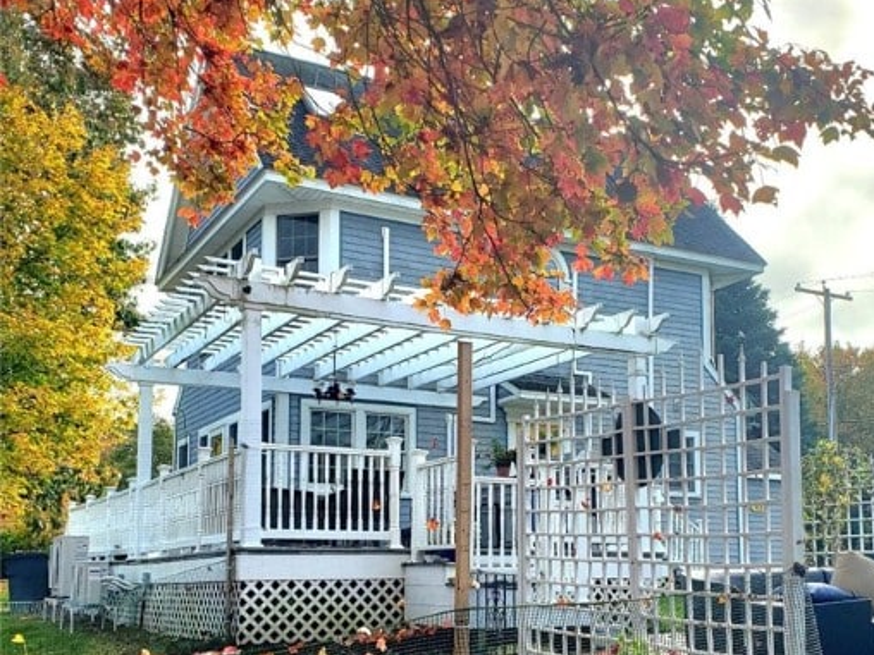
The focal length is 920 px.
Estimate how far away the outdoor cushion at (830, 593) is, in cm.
713.9
